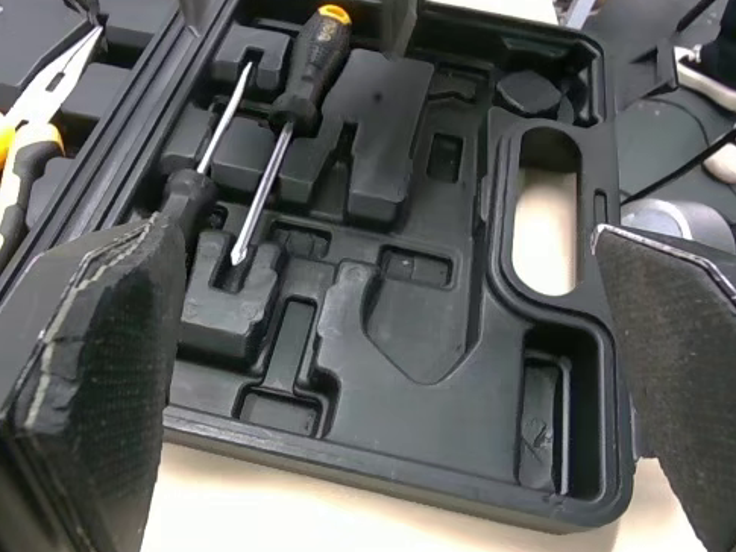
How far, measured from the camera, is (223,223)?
222mm

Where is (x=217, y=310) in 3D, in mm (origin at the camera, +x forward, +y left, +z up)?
(190, 48, -11)

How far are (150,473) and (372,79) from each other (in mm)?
226

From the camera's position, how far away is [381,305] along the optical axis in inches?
8.13

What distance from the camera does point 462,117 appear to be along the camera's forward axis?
0.902 feet

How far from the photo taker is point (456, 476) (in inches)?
6.37

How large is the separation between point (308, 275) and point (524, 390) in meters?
0.084

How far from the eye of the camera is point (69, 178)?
0.209 metres

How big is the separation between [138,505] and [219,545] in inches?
3.74

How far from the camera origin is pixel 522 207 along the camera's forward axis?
248mm

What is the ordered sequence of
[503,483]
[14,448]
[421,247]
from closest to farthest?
[14,448]
[503,483]
[421,247]

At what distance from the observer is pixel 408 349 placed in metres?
0.196

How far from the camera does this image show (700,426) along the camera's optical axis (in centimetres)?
7.3

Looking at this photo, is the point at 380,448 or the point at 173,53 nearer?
the point at 380,448

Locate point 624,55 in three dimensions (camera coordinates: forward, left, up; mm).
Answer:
(292, -125, 108)

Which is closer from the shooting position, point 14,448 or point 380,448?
point 14,448

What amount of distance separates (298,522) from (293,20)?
239 mm

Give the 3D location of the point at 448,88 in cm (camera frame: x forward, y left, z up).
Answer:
(28.3, -3.8, 8.9)

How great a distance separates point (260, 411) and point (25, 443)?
5.31 inches

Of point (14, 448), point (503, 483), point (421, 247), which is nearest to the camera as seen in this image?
point (14, 448)

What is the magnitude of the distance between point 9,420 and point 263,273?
15.0 cm

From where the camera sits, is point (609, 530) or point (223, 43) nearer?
point (609, 530)

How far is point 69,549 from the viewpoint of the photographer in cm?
6.3
